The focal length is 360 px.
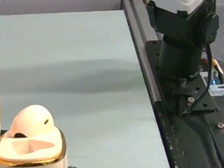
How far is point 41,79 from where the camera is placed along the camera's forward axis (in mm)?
606

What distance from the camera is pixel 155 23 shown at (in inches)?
21.75

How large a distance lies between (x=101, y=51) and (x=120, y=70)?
7.0cm

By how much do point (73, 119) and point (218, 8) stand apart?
462 millimetres

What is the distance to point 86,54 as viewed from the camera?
67.4cm

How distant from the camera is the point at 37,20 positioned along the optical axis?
0.78 m

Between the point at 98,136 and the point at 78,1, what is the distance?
1.467 ft

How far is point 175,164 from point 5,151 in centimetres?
39.4

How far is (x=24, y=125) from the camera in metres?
0.11

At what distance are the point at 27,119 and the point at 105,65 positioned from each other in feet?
1.75

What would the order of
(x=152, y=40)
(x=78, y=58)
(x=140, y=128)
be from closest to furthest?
(x=140, y=128), (x=78, y=58), (x=152, y=40)

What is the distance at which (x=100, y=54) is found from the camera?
2.219ft

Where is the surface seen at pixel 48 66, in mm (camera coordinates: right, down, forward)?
(-114, -32, 638)

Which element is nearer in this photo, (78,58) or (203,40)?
(203,40)

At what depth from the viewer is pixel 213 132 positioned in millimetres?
518

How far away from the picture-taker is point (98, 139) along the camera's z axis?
1.636ft

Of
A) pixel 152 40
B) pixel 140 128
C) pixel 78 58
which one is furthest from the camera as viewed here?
pixel 152 40

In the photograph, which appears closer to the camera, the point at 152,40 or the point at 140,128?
the point at 140,128

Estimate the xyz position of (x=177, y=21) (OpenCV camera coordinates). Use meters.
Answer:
(0.084, -0.082, 0.520)

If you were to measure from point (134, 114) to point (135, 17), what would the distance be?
306 millimetres

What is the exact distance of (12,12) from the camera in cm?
84.7

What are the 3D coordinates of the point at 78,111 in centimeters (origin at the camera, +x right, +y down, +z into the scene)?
(-5.0, 4.1, 54.5)

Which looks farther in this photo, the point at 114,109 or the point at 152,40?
the point at 152,40
